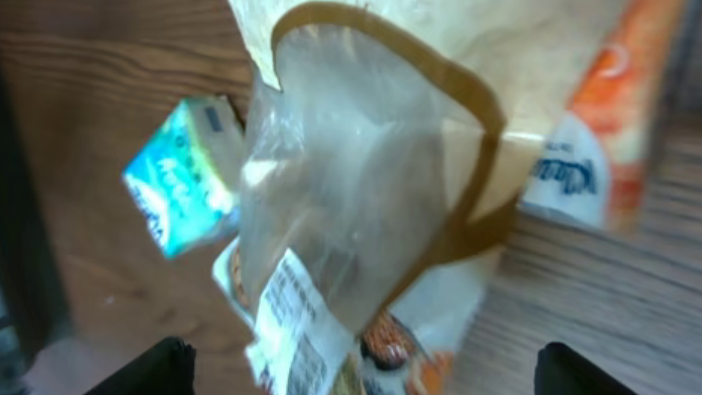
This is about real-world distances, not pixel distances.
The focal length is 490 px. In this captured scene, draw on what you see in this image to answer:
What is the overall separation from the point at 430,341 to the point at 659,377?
0.09 meters

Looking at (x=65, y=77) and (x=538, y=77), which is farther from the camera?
(x=65, y=77)

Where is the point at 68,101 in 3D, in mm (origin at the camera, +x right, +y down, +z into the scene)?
(-184, -63, 326)

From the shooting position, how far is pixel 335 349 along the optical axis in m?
0.12

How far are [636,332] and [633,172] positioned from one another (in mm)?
65

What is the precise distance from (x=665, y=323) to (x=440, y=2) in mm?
115

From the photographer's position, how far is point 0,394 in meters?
0.41

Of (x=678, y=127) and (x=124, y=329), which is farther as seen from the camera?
(x=124, y=329)

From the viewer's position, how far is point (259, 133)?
17.5 cm

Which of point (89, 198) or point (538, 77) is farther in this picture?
point (89, 198)

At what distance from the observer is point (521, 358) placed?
6.71 inches

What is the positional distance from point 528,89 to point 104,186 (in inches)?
12.02

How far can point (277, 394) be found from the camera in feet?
0.46

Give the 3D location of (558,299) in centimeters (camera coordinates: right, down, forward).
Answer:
(6.8, 3.3, 15.6)

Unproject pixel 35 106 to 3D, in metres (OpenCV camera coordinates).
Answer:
(-0.227, -0.066, 0.361)

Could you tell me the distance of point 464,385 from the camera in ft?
0.62

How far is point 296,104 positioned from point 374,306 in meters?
0.07

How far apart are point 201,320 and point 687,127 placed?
27.0 cm

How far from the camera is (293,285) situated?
14.6 centimetres

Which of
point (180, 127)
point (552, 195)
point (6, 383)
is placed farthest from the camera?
point (6, 383)

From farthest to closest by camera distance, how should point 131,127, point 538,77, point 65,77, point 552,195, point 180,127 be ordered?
point 65,77 → point 131,127 → point 180,127 → point 552,195 → point 538,77

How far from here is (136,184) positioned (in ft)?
0.80

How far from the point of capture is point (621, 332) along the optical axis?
0.15 meters
